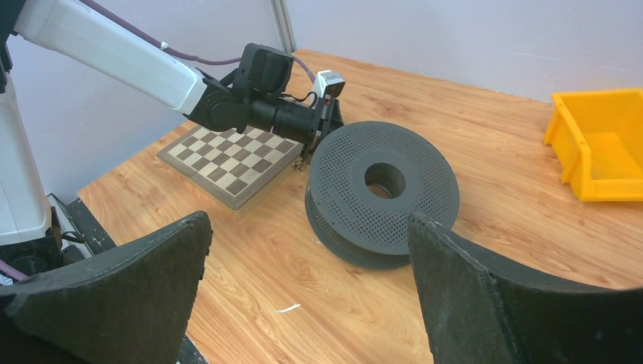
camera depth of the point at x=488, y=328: 0.074m.
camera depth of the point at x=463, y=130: 0.605m.
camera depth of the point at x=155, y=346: 0.101m.
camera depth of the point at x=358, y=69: 0.838m.
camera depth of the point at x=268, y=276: 0.466m.
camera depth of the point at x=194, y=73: 0.402m.
